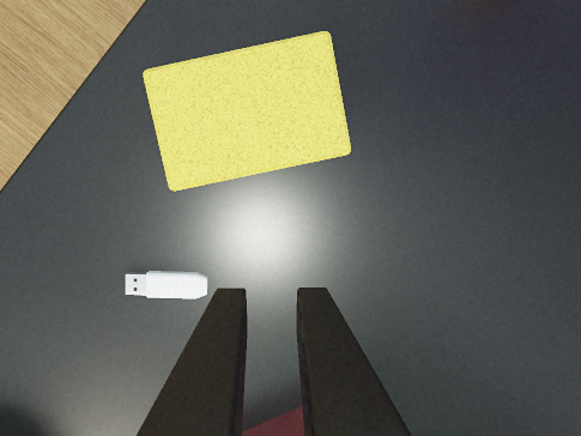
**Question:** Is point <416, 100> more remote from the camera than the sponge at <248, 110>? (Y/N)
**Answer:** Y

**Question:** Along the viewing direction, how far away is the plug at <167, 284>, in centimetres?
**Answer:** 26 cm

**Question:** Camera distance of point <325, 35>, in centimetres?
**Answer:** 23 cm

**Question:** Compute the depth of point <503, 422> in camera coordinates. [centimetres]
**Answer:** 29 cm

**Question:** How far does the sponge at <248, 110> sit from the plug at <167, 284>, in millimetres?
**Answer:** 105 mm

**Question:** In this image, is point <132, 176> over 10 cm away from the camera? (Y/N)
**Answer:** Y

